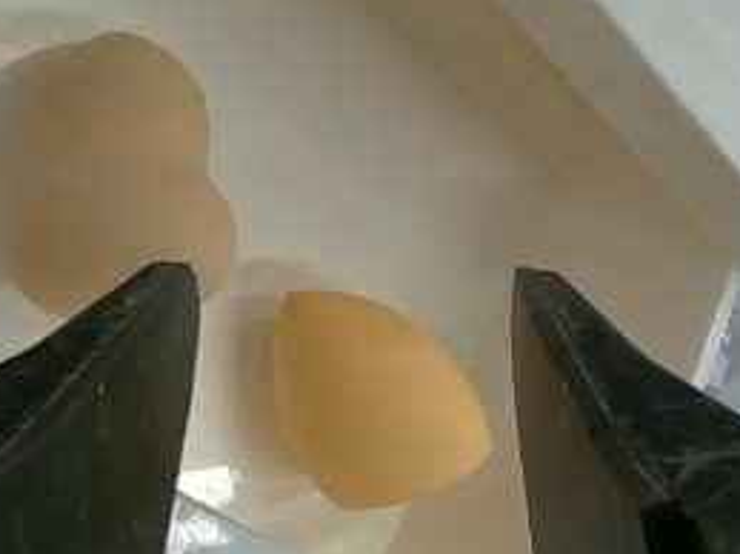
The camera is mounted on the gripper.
Where along the depth axis is the surface at <152, 538>, counting from the camera in cm? Just the number.
12.9
Can you tell how far the surface at <561, 27> is from the camera in cm? Just the number.
19.9
Estimate the camera's range to the surface at <118, 261>. [cm] Just the number.
20.2
Am I right that the surface at <104, 381> is closer to the camera than the surface at <595, 35>, or not?
yes
how far apart the surface at <561, 27> and the surface at <118, 261>
[cm] Just the number.
9.0
farther from camera: the surface at <447, 378> than the surface at <181, 512>?
yes
How distant is the surface at <447, 378> from the surface at <152, 538> in cm? Just the number.
11.8
